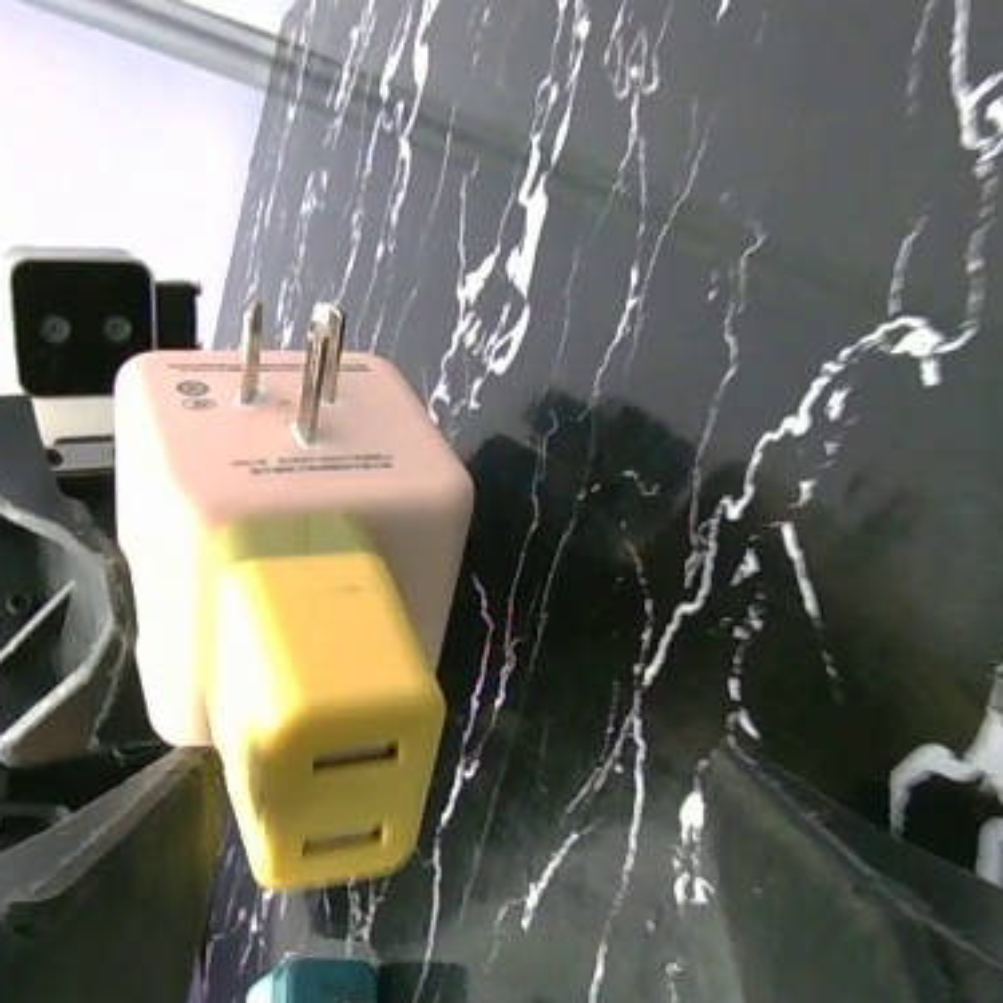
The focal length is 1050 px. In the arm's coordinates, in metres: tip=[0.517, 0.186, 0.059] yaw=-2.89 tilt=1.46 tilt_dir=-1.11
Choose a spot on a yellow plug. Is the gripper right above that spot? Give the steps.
Yellow plug: pixel (322, 688)
Where the gripper would land: (460, 768)
Offset right in the image ≈ 0.007 m (as if seen from straight overhead; perspective puts the point's pixel left of the landing spot)
Offset up in the image ≈ 0.006 m
Image right, in the arm's axes = (cos(yaw), sin(yaw)) = (cos(-2.89), sin(-2.89)) = (-0.969, -0.249)
Image up, in the arm's axes = (-sin(yaw), cos(yaw)) = (0.249, -0.969)
Move = offset right · image right + offset up · image up = 0.007 · (-0.969, -0.249) + 0.006 · (0.249, -0.969) = (-0.005, -0.008) m
Target = tip + move = (0.517, 0.186) + (-0.005, -0.008) = (0.512, 0.178) m
Distance to move = √((-0.005)² + (-0.008)²) = 0.009 m
Lined up (within 0.02 m)? 0.009 < 0.02, so yes
